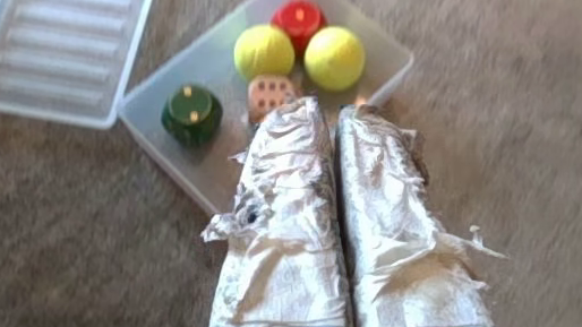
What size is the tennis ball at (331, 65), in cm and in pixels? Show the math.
Real size ≈ 6.7 cm
Edges: (320, 87), (349, 30)
Size in pixels = √((349 - 320)² + (87 - 30)²) = 64 px
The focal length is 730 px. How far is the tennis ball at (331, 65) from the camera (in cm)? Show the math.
Depth = focal length × real size / size in pixels = 730 × 6.7 / 64 = 76.4 cm
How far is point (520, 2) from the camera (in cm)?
87.2
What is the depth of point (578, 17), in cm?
86.4
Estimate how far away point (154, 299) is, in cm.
72.8
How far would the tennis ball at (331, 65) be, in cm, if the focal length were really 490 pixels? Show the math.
Depth = focal length × real size / size in pixels = 490 × 6.7 / 64 = 51.3 cm
